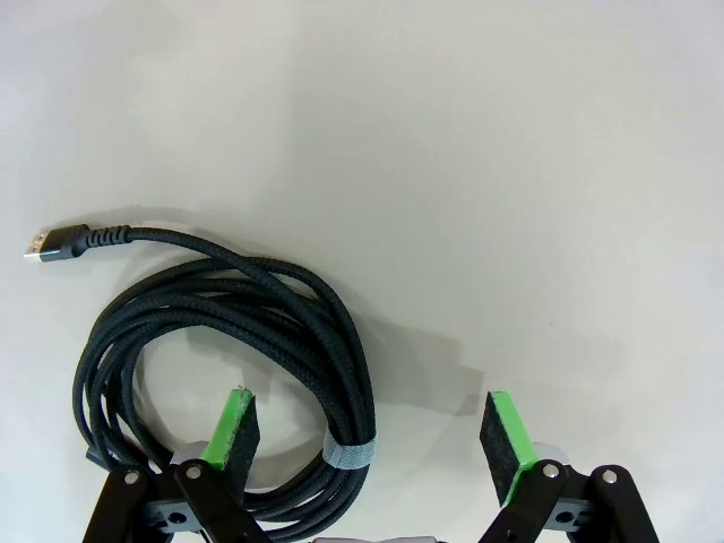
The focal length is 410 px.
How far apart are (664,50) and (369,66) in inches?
4.14

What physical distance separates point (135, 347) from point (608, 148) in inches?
7.15

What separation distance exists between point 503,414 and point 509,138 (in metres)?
0.084

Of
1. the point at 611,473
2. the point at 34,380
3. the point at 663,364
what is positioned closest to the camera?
the point at 611,473

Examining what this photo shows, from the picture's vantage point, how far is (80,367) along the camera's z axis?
5.39 inches

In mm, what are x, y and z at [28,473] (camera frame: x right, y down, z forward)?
(-248, 143, 209)

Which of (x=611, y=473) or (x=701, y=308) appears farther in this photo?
(x=701, y=308)

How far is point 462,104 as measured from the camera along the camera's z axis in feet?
0.374

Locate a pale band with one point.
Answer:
[347,455]

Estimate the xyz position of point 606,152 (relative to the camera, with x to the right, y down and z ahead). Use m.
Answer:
(0.081, -0.042, 0.116)

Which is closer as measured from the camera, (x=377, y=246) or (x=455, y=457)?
(x=377, y=246)

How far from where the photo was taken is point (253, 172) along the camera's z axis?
125 mm

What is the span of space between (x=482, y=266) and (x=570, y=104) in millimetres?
61

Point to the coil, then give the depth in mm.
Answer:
[215, 373], 155 mm

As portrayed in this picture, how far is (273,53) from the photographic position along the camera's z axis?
0.110m

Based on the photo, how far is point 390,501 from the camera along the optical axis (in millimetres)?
180

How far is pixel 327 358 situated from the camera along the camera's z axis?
135 mm

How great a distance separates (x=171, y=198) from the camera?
5.08 inches

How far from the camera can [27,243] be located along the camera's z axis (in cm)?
13.8
